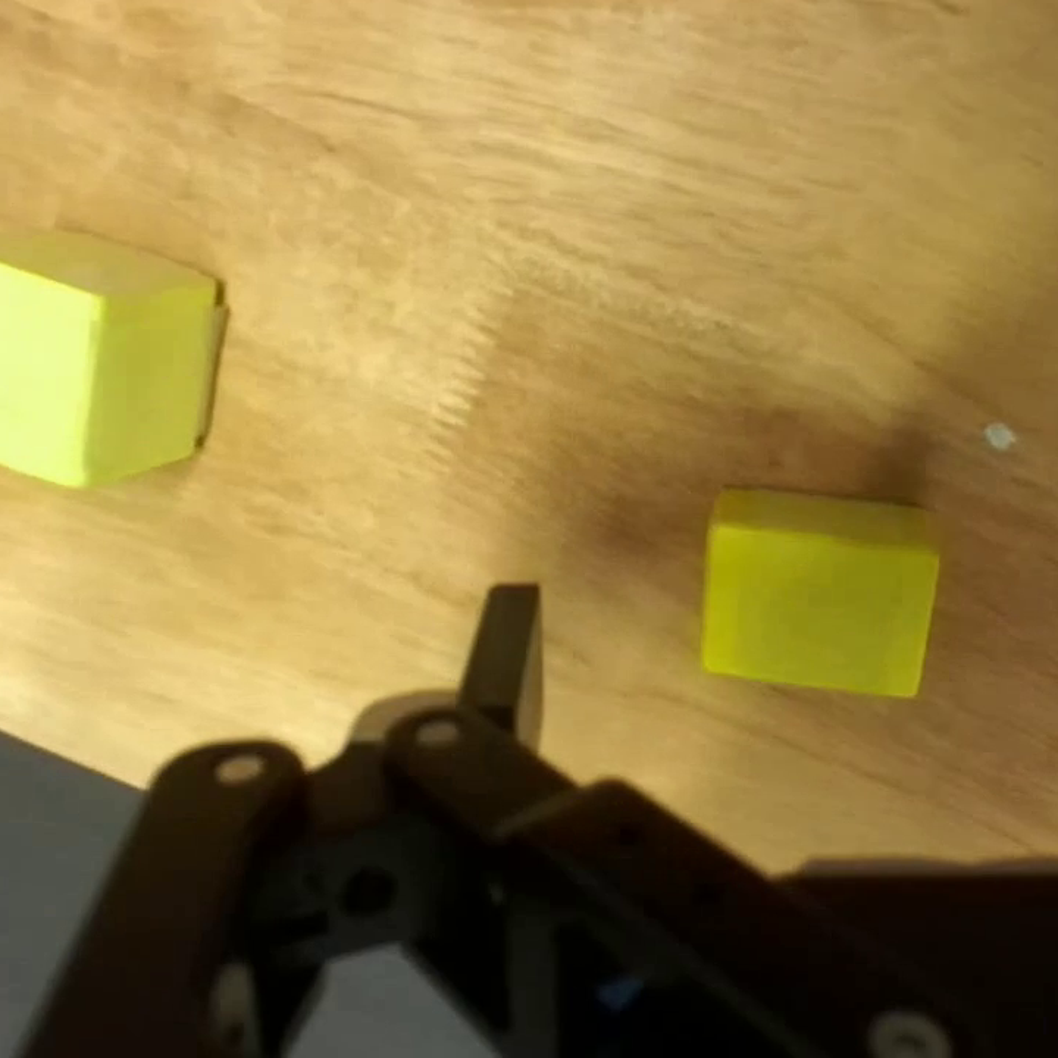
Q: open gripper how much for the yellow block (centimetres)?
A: 3.7
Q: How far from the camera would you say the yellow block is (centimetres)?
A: 17.5
